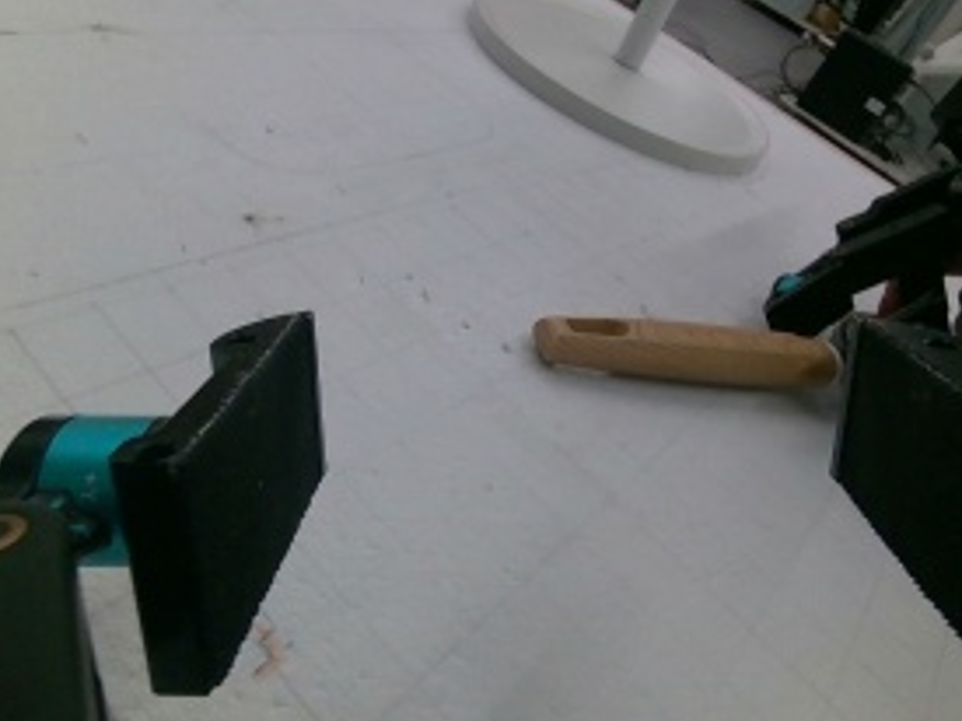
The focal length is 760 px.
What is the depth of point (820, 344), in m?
0.283
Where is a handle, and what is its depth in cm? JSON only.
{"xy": [683, 348], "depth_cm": 25.4}
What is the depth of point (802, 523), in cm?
23.5
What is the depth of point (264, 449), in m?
0.081
